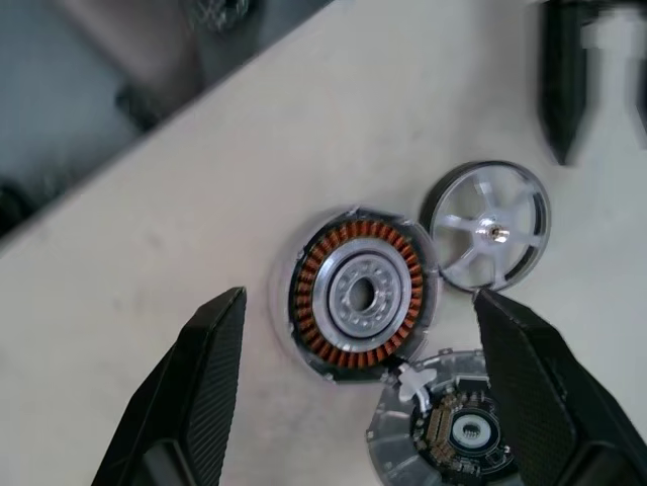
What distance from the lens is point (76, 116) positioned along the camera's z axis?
898 millimetres

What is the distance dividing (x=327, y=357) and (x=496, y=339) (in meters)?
0.122

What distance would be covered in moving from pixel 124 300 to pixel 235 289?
0.095 metres

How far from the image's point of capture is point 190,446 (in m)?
0.063

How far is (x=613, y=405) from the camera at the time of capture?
0.215ft

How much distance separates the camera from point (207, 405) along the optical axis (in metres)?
0.072

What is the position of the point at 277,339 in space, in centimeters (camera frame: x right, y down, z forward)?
(-2.1, 4.9, 20.1)

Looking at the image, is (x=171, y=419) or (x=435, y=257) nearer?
(x=171, y=419)

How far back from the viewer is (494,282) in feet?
0.827

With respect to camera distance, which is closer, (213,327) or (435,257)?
(213,327)

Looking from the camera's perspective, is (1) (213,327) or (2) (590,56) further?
(2) (590,56)

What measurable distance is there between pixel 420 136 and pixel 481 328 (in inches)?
6.60

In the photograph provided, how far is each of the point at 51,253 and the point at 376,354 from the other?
0.158 metres

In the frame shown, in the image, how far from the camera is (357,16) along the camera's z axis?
228 millimetres

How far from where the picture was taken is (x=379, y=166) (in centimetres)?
23.2

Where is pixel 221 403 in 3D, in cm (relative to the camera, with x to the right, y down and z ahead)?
(-2.0, 3.2, 8.0)

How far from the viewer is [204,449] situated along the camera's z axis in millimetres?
70

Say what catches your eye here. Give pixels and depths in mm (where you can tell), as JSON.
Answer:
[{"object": "lid", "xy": [455, 425]}, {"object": "motor housing", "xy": [355, 294], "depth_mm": 211}]
